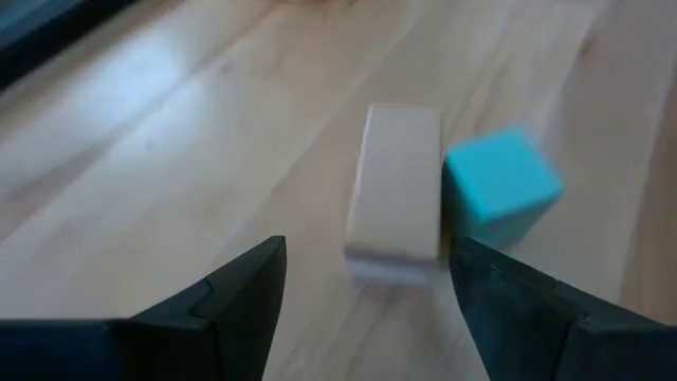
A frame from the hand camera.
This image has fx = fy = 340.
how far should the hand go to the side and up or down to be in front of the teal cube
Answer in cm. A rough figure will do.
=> Right by 4 cm and up by 2 cm
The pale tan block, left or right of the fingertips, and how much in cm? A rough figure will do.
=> Right by 1 cm
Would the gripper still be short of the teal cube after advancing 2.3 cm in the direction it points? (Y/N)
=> N
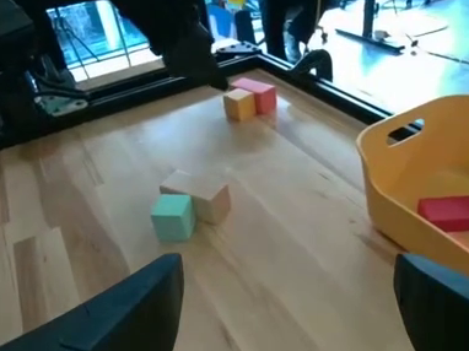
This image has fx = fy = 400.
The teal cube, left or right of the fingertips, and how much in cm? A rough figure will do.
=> Left by 8 cm
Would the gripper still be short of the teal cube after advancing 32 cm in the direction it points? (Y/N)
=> N
